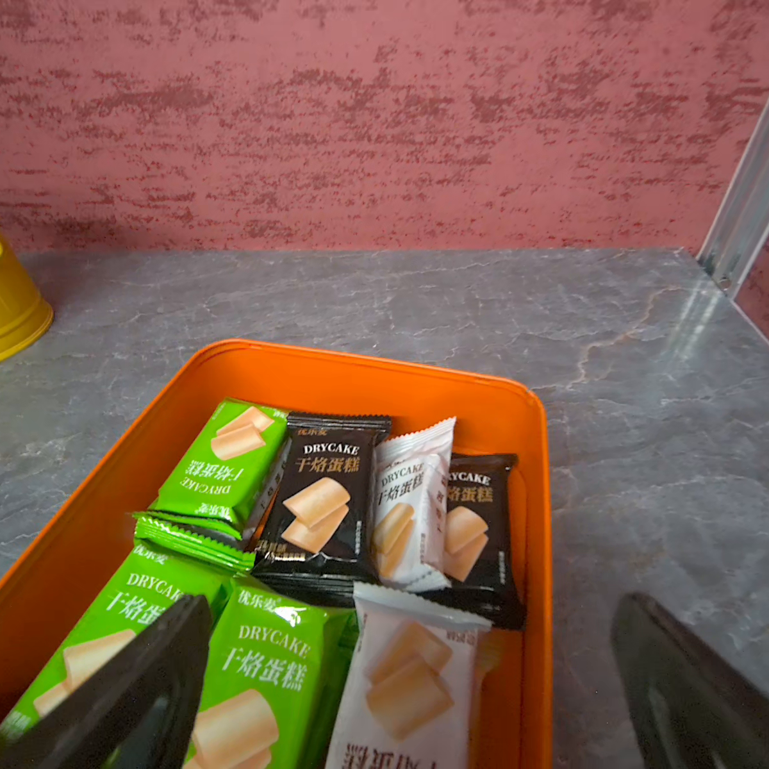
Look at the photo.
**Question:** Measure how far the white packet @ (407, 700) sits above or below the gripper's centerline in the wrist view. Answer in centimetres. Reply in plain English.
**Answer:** Relative to where the jaws point in the wrist view, the white packet @ (407, 700) is 7.1 centimeters down.

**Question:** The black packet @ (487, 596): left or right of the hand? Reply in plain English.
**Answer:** The side of the gripper that the black packet @ (487, 596) is on is the right.

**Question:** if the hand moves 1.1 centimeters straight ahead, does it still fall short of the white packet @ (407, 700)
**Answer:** Yes

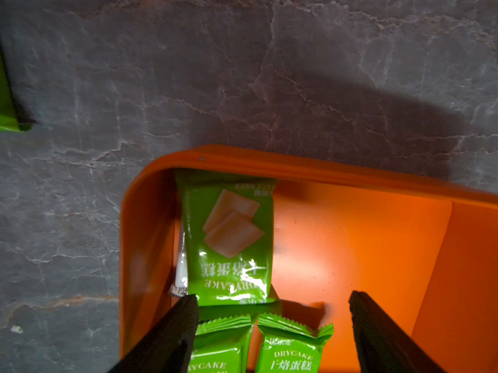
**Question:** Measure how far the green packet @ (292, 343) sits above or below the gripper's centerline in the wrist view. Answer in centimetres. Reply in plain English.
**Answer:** Relative to where the jaws point in the wrist view, the green packet @ (292, 343) is 6.4 centimeters down.

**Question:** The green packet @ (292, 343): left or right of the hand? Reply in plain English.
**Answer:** The side of the gripper that the green packet @ (292, 343) is on is the right.

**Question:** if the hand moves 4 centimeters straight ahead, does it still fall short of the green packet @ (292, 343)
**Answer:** No

